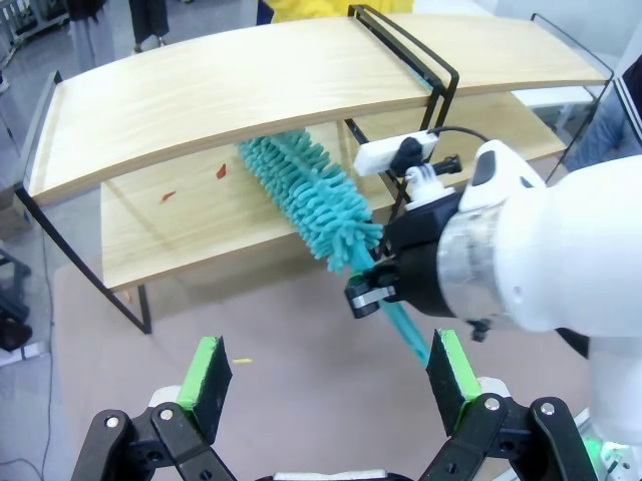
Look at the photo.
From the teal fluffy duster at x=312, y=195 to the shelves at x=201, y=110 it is 156 millimeters.
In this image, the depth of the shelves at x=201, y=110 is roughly 300 millimeters.
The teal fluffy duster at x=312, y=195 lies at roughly 401 millimeters from the camera.
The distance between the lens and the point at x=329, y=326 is 556 millimeters.
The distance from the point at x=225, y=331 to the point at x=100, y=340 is 219 millimeters.
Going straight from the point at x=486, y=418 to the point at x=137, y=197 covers 500 millimeters.
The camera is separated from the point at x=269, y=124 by 297 millimeters.
